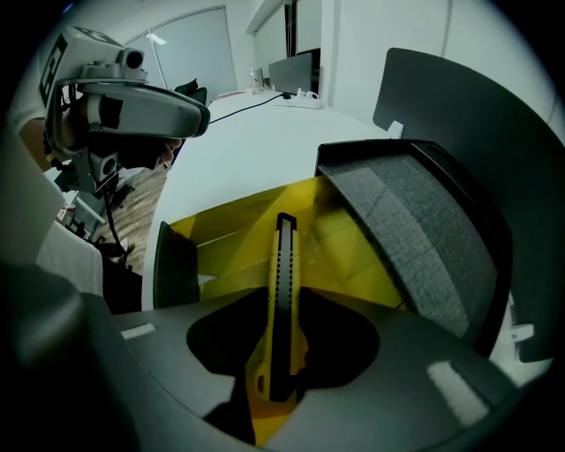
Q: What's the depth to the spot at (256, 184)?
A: 19.1 cm
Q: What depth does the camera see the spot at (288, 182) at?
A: 18.9 cm
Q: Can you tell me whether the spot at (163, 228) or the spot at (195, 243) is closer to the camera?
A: the spot at (163, 228)
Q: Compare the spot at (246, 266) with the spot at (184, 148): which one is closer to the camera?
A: the spot at (246, 266)
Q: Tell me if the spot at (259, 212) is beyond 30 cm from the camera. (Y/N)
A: N
